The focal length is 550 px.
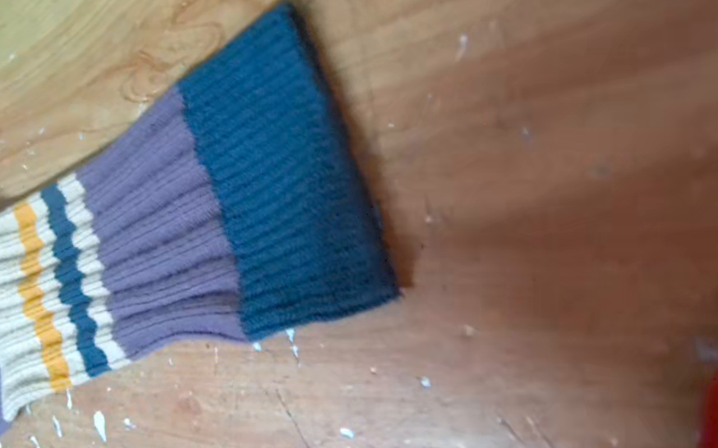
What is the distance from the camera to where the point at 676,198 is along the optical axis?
0.371ft

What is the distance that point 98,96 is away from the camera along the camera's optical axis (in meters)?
0.178

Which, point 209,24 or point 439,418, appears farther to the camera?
point 209,24

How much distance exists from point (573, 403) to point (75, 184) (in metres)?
0.158

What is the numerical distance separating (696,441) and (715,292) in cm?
2.4

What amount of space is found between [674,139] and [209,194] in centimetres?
10.4

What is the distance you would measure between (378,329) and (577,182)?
0.052m

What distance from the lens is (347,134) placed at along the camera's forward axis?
5.45 inches

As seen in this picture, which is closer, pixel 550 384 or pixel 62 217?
pixel 550 384

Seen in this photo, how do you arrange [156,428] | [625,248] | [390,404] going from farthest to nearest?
[156,428] > [390,404] > [625,248]

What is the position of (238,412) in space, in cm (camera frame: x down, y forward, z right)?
(5.0, 15.9, -3.6)

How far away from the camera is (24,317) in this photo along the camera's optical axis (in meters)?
0.197

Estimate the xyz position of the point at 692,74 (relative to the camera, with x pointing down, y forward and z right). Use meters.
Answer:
(-0.025, 0.111, 0.055)

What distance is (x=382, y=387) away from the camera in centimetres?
13.9

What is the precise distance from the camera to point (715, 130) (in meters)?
0.110

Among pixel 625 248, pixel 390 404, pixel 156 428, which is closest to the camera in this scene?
pixel 625 248

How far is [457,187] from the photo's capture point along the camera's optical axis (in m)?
0.128

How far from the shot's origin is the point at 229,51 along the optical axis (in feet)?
0.477

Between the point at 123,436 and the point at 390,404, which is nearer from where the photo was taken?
the point at 390,404

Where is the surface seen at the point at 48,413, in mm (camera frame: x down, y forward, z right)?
(70, 200, -122)

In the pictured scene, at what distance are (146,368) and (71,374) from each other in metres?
0.039

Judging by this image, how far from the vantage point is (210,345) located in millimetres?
162

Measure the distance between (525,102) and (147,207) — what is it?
0.108 meters
